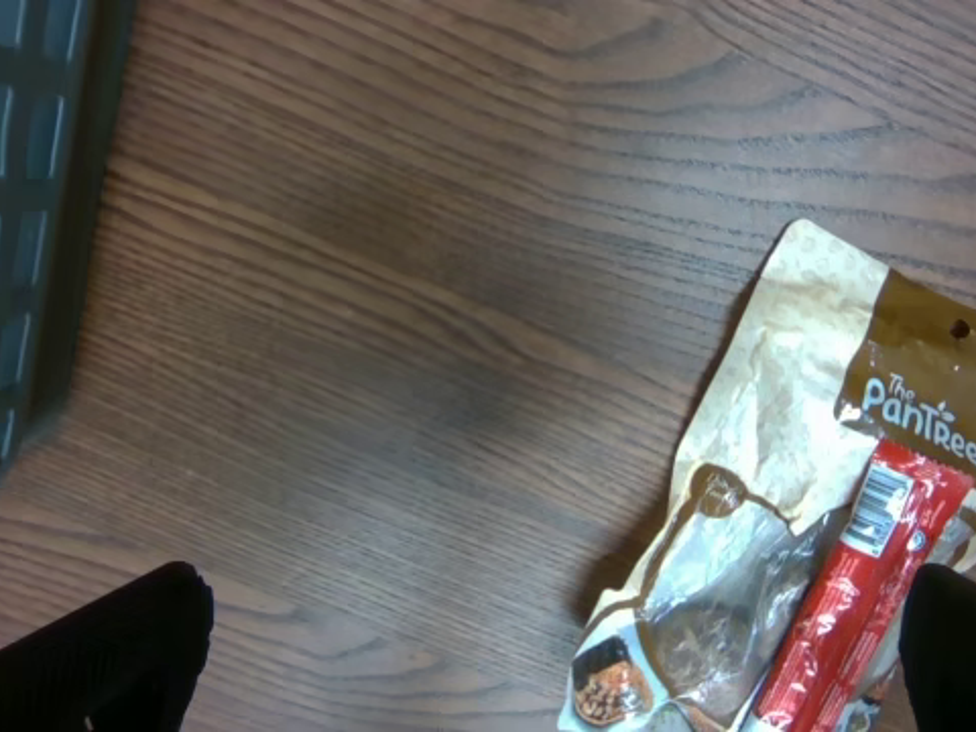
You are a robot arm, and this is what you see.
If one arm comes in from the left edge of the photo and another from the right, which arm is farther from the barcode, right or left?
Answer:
left
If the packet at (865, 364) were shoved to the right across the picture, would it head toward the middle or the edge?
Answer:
the edge
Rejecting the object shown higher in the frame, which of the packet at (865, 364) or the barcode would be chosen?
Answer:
the barcode
